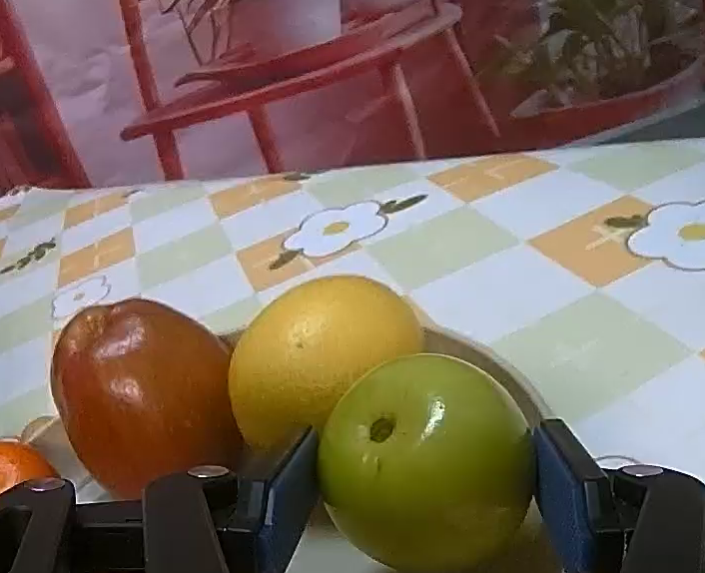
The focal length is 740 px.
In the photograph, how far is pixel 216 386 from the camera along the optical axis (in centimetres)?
21.2

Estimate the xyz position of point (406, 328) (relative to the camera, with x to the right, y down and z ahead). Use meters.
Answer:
(0.014, 0.011, 0.200)

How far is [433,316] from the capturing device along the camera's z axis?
28.1 cm

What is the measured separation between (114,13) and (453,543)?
842 millimetres

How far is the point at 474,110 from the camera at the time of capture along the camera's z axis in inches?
38.84

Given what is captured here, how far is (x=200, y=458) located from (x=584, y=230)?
182mm

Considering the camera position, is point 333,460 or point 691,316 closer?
point 333,460

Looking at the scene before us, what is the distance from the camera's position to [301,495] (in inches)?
4.82

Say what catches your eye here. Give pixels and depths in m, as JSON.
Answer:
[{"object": "red apple", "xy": [142, 394], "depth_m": 0.203}, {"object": "green apple", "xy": [426, 459], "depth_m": 0.122}, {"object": "yellow fruit", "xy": [324, 354], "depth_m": 0.189}]

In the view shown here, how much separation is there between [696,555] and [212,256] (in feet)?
1.14

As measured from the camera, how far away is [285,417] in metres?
0.19

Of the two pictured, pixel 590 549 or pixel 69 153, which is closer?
pixel 590 549

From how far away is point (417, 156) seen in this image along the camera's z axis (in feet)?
3.26

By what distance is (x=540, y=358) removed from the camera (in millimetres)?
239

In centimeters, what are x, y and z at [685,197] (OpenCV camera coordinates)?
(14.1, -3.8, 29.5)

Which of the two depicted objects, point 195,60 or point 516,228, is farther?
point 195,60

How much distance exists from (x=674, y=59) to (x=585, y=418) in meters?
0.99

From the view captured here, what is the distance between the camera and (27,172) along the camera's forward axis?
866 mm
